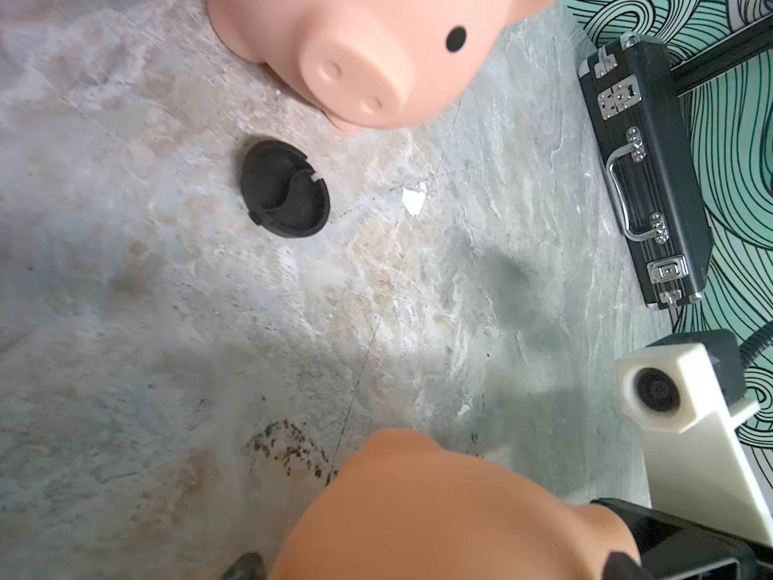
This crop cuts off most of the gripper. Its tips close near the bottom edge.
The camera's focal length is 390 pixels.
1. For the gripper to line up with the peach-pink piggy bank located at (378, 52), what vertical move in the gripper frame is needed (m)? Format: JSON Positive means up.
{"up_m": 0.108}
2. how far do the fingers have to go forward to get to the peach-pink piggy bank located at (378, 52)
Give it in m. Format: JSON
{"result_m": 0.084}
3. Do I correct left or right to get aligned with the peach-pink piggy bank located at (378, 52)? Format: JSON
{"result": "left"}
